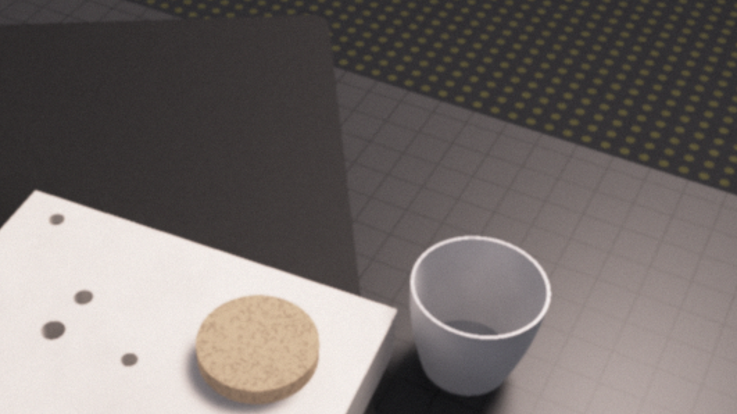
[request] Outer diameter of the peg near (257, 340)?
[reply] ~5.2cm
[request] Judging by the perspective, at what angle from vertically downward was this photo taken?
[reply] ~47°
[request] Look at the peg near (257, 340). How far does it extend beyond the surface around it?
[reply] ~0.9cm
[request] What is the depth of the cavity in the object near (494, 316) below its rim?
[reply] ~4.6cm
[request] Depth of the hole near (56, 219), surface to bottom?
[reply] ~0.6cm
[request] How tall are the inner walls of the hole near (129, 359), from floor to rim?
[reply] ~0.8cm
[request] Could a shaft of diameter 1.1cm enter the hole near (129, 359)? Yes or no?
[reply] no
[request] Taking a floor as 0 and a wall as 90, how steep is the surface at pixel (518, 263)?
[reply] ~87°
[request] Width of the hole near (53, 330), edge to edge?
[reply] ~1.1cm
